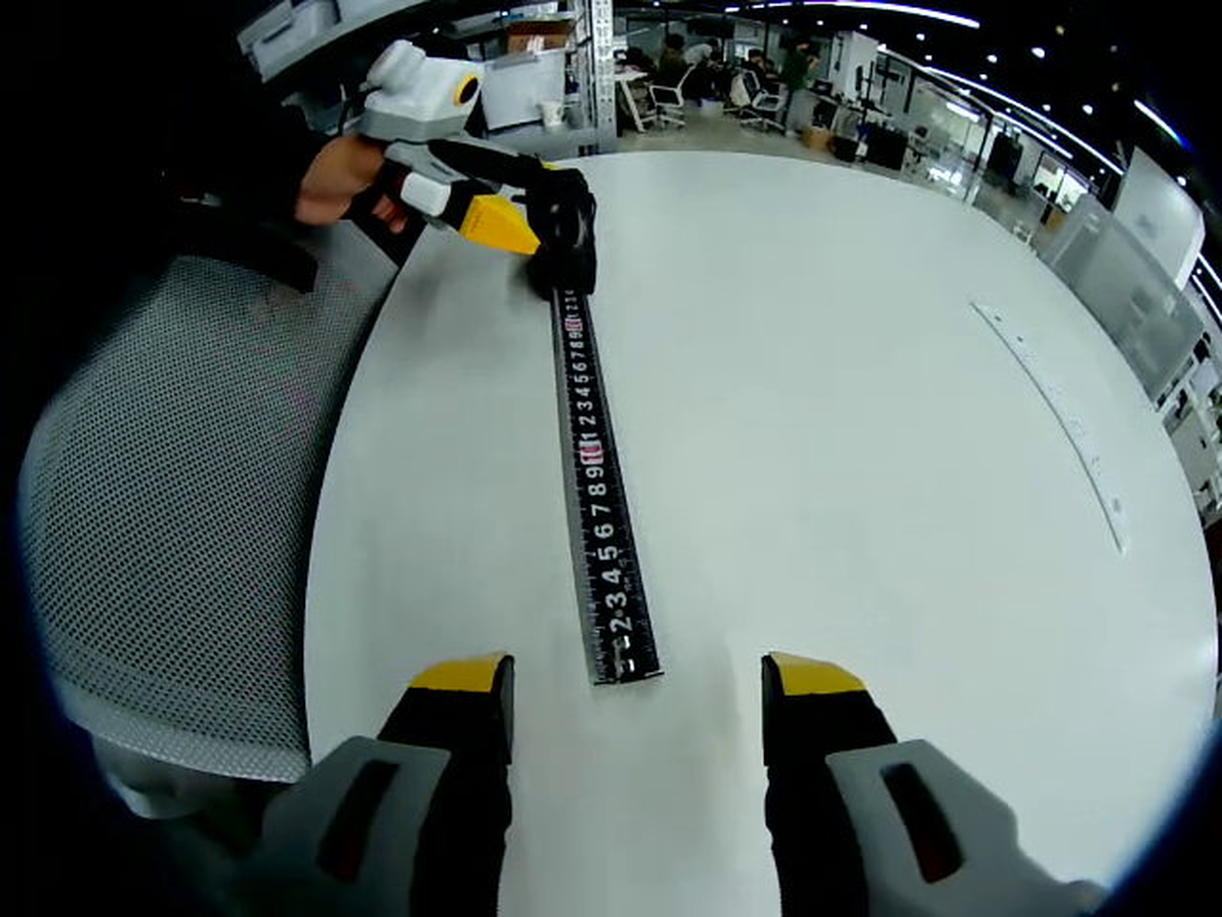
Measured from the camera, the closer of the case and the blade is the blade.
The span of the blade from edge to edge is 2.6 centimeters.
